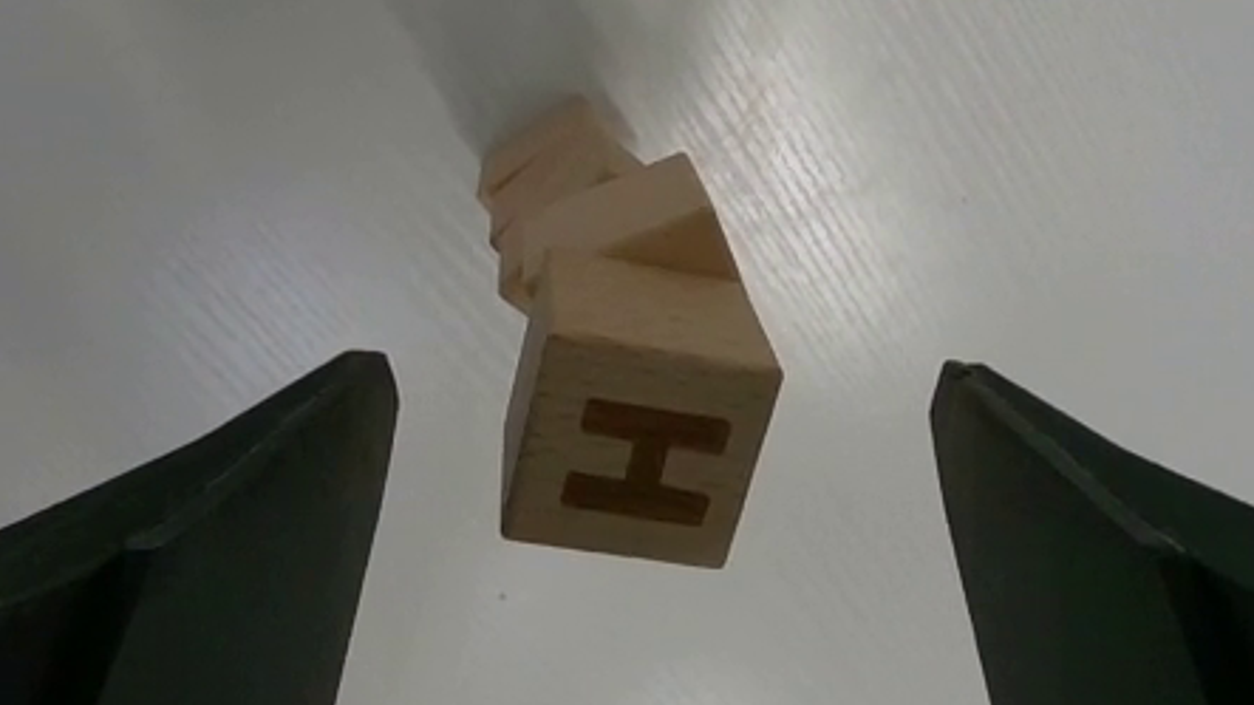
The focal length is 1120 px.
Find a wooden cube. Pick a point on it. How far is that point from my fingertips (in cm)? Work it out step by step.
Where the fingertips would meet: pixel (653, 383), depth ≈ 14.9 cm
Wooden cube: pixel (649, 369), depth ≈ 14.1 cm
Forward = object depth − fingertip depth = 14.1 − 14.9 = -0.8 cm
Right of the fingertips ≈ 0.0 cm
Down from the fingertips ≈ -0.3 cm
Total distance = √(forward² + right² + down²) = √((-0.8)² + 0.0² + (-0.3)²) = 0.9 cm
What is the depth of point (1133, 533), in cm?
8.5
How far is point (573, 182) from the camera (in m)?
0.214
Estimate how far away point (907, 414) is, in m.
0.315
